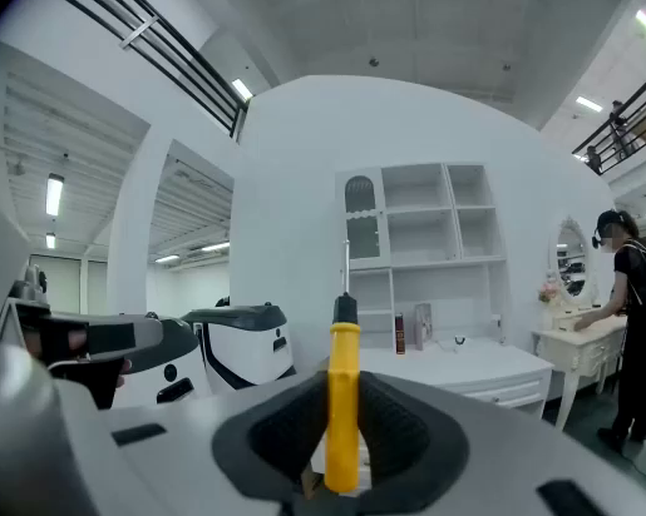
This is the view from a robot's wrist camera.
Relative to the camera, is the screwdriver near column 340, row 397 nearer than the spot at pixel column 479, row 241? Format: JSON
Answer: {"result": true}
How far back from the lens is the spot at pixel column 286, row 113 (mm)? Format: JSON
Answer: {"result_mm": 1312}
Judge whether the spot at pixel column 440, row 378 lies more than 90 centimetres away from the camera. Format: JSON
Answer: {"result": false}
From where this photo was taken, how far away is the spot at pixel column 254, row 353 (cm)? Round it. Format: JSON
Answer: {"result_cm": 78}
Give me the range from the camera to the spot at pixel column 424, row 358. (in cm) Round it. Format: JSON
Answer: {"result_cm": 61}
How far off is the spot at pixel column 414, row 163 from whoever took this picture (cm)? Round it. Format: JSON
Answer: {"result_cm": 83}
